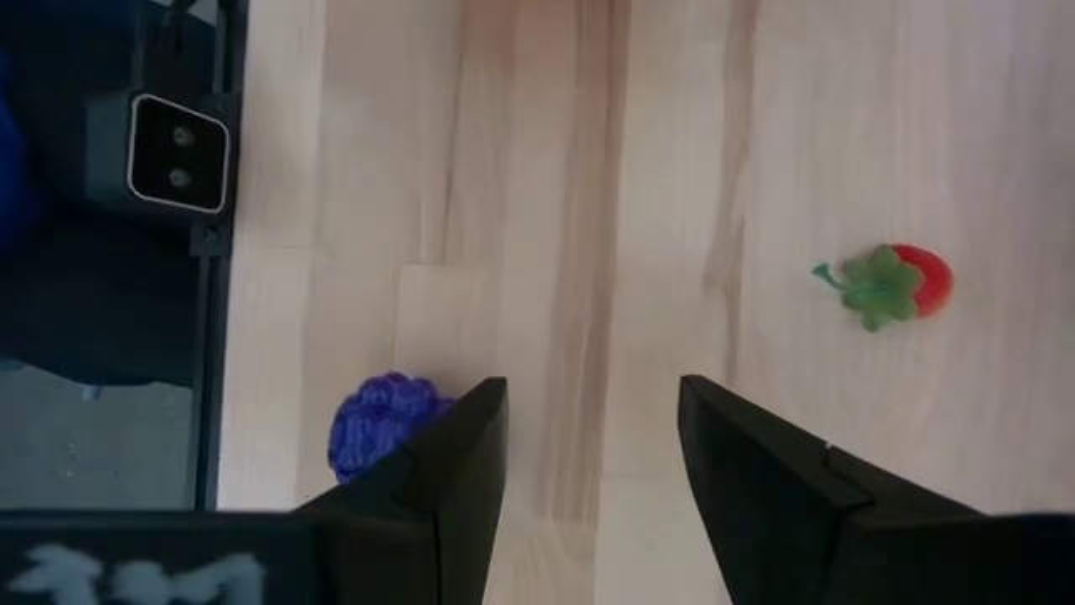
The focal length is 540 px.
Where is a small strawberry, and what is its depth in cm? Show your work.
Position in the image: (897, 288)
Opposite edges: (875, 249), (897, 319)
Size in pixels = √((897 - 875)² + (319 - 249)²) = 73 px
Real size ≈ 2.4 cm
Distance from the camera = focal length × real size / size in pixels = 540 × 2.4 / 73 = 17.8 cm
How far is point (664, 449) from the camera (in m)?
0.207
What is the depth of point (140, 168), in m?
0.216
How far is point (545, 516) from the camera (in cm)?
21.8
